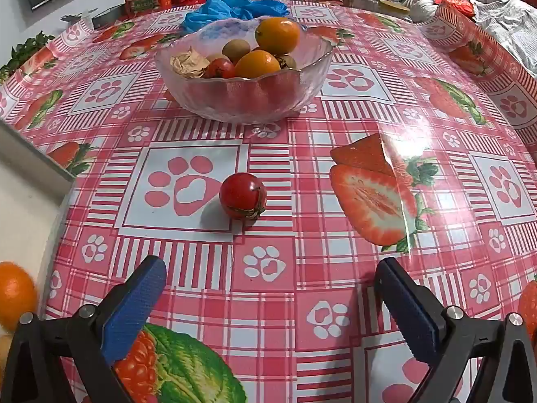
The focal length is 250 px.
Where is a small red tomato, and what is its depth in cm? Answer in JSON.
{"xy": [243, 193], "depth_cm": 11.7}
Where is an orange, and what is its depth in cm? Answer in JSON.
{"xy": [277, 34], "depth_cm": 17.1}
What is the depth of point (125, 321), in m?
0.07
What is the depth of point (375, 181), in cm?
14.5
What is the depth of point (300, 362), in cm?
8.8
